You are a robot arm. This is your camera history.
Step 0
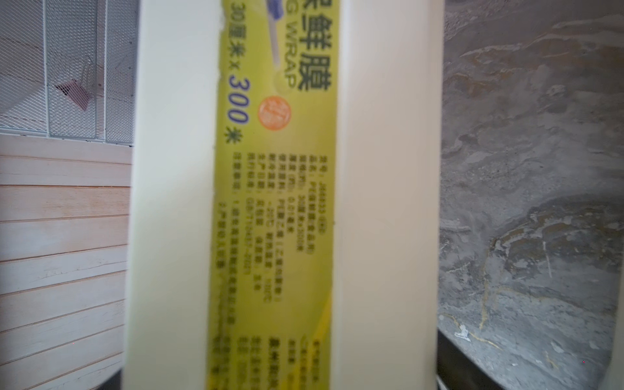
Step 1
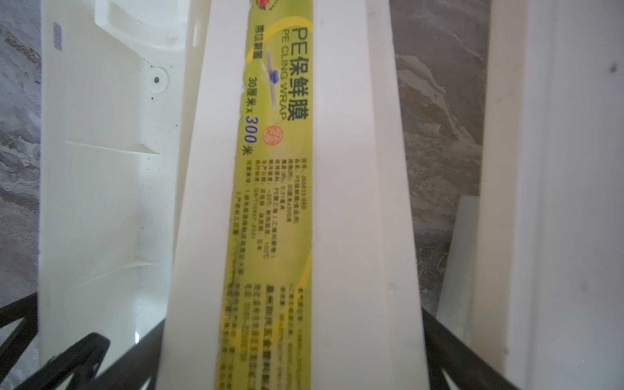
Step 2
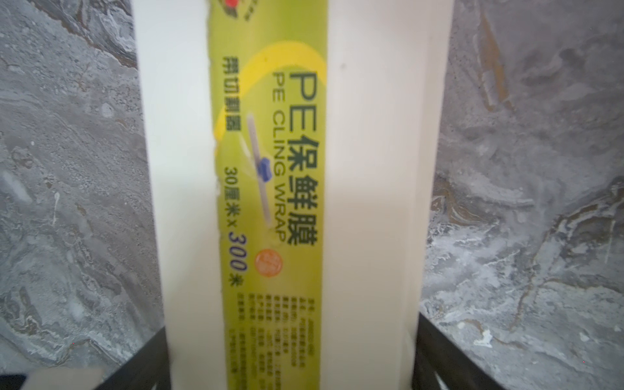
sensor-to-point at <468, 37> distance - 5.1 inches
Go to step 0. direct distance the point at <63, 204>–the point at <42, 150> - 3.8 inches
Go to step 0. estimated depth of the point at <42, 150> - 15.1 inches
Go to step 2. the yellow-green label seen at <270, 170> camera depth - 2.3 inches
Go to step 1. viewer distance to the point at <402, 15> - 6.0 inches
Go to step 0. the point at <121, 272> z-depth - 20.0 inches
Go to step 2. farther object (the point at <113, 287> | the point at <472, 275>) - The point at <113, 287>
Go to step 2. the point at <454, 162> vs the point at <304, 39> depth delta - 3.4 inches
